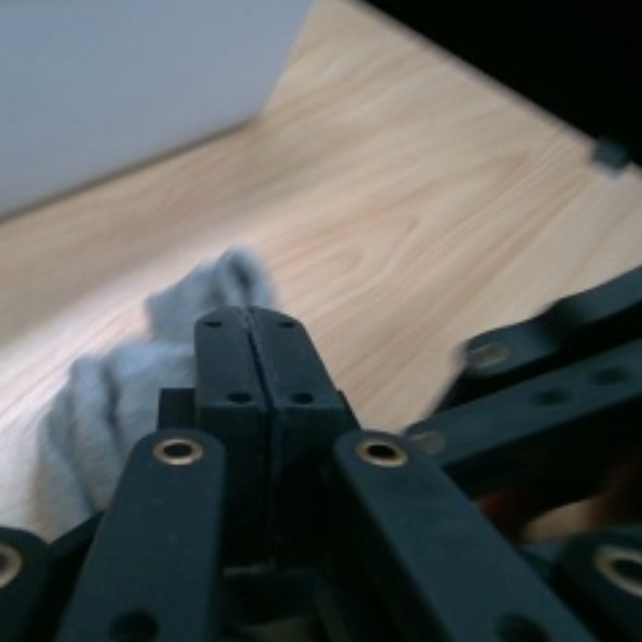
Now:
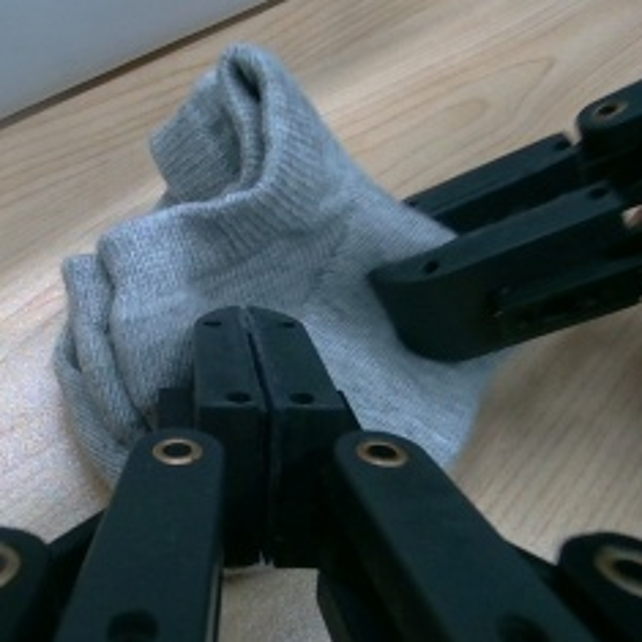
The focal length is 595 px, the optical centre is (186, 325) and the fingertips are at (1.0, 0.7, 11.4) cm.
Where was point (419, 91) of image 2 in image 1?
[307, 239]
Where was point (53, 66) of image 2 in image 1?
out of view
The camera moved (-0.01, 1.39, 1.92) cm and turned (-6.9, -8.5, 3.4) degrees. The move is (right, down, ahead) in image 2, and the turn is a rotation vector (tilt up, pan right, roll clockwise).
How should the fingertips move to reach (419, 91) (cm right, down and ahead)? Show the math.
Same point in image 1: (307, 239)
Lens distortion: small
Corrected for the turn = (307, 239) rotated by (6.9, 8.5, -3.4) degrees = (399, 148)
Shift in y = 148 - 91 = 57 px
Pixels from centre = 148 - 325 = -177 px
Depth = (focal length * move down - pixels from centre * move ahead) / shift = (595 * 1.39 - (-177) * 1.92) / 57 = (827.05 - (-339.84)) / 57 = 1166.89 / 57 = 20.5 cm
Right of the camera = (x - centre x) * depth / focal length = (419 - 186) * 20.5 / 595 = 8.0 cm
Down from the camera = (y - centre y) * depth / focal length = (91 - 325) * 20.5 / 595 = -8.1 cm
From the fingertips = (right, down, depth) - fingertips = (8.0, -8.1, 20.5) - (1.0, 0.7, 11.4) = (7.0, -8.8, 9.1) cm
Would the fingertips close on that exact spot? no
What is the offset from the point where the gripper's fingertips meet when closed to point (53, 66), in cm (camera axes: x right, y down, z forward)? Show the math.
Same point in image 1: out of view, so can't triangulate
Depth by eye ~ 15.8 cm
Right of the camera = (x - centre x) * depth / focal length = (53 - 186) * 15.8 / 595 = -3.5 cm
Down from the camera = (y - centre y) * depth / focal length = (66 - 325) * 15.8 / 595 = -6.9 cm
From the fingertips = (right, down, depth) - fingertips = (-3.5, -6.9, 15.8) - (1.0, 0.7, 11.4) = (-4.5, -7.6, 4.4) cm
Would the fingertips close on that exact spot? no
